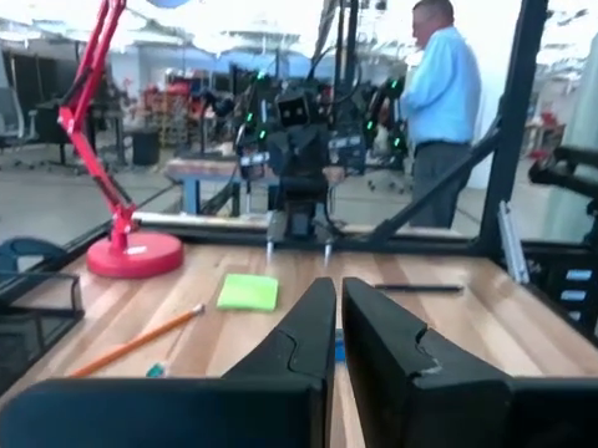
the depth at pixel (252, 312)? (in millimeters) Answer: About 523mm
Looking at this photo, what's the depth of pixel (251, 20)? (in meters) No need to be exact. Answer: About 4.07m
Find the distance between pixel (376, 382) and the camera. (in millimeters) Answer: About 74mm
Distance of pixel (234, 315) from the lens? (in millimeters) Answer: About 517mm
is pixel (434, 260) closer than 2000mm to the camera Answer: Yes
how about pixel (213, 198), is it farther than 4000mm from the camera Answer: No
